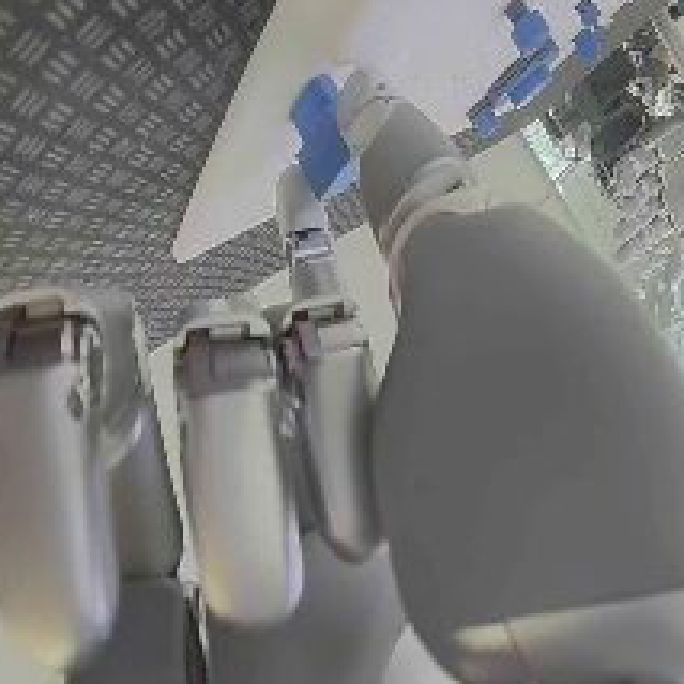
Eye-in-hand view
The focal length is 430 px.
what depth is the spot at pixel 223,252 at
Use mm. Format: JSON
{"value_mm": 235}

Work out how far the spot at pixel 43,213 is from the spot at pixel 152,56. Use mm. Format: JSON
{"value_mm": 49}

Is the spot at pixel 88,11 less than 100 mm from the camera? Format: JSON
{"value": true}

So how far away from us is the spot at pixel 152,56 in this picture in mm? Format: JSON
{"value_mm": 85}

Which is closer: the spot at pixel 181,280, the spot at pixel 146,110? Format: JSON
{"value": "spot at pixel 146,110"}

